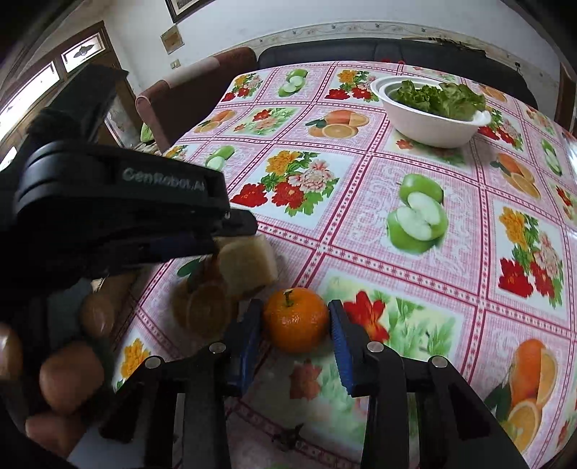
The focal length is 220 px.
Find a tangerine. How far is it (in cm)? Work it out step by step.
Position in the image: (295, 319)
Edge pixels: (294, 287), (298, 353)
Apparent size = sqrt((298 - 294)^2 + (353 - 287)^2) = 66 px
Physical size ≈ 3.4 cm
Distance = focal length * physical size / apparent size = 220 * 3.4 / 66 = 11.3 cm
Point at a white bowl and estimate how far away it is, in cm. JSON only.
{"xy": [429, 125], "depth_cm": 16.2}
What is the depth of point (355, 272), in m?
0.14
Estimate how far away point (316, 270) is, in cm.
15.0
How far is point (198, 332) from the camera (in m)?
0.14
